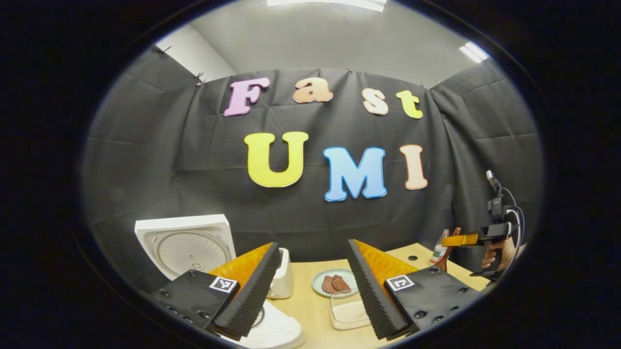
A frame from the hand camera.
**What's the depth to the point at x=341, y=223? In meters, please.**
0.831 meters or so.

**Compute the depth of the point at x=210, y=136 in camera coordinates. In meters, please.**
Roughly 0.793 meters.

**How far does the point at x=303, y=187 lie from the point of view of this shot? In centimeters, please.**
The camera is 83.0 centimeters from the point at x=303, y=187.

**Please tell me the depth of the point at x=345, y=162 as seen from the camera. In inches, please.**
33.0 inches or so.

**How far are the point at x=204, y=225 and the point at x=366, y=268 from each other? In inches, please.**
Roughly 13.5 inches.

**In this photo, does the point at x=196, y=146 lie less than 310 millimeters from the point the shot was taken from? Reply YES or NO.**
NO

